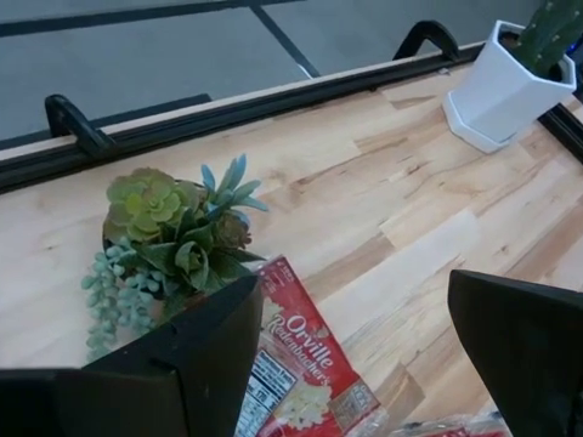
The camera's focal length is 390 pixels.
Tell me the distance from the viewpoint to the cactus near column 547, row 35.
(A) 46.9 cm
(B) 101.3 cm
A
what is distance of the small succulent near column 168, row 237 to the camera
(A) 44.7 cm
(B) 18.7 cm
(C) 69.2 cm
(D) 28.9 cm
D
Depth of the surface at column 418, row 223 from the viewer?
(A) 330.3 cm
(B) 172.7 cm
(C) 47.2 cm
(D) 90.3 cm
C
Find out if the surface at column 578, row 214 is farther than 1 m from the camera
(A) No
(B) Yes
A
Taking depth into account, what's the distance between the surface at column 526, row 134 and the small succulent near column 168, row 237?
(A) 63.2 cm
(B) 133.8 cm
A
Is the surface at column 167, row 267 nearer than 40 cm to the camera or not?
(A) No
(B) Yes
B
